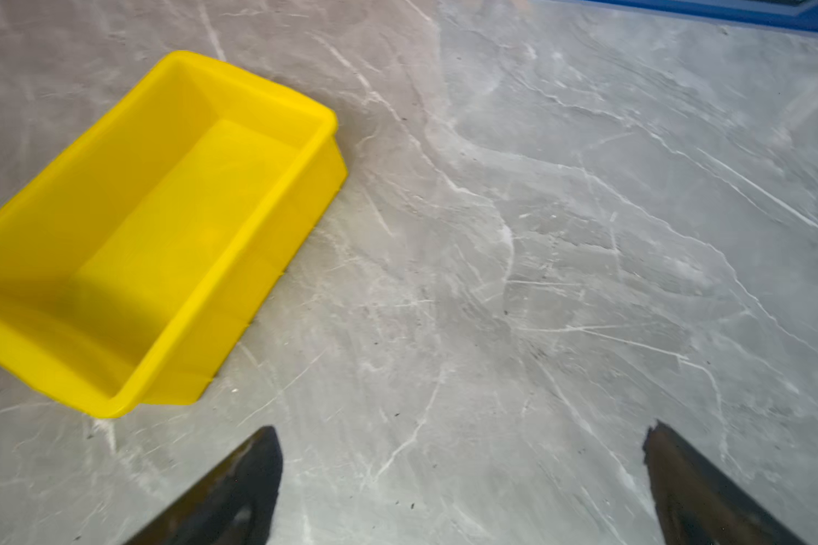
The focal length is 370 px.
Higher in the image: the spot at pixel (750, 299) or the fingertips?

the spot at pixel (750, 299)

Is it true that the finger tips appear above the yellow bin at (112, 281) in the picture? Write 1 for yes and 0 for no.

0

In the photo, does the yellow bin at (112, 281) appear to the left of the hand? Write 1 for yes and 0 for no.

1

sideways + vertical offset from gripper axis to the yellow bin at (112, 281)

29.9 centimetres left / 9.1 centimetres down

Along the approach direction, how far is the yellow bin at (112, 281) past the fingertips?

20.7 centimetres

